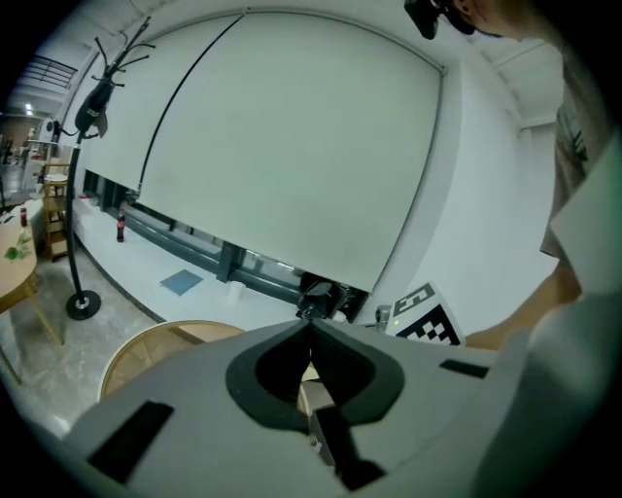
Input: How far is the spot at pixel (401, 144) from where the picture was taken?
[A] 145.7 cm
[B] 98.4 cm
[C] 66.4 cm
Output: C
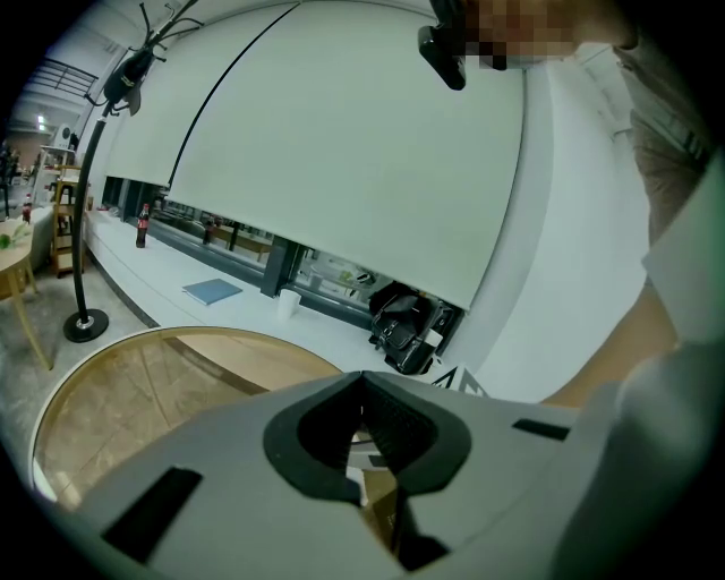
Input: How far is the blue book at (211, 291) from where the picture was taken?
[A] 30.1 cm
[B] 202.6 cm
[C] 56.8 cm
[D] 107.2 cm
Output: C
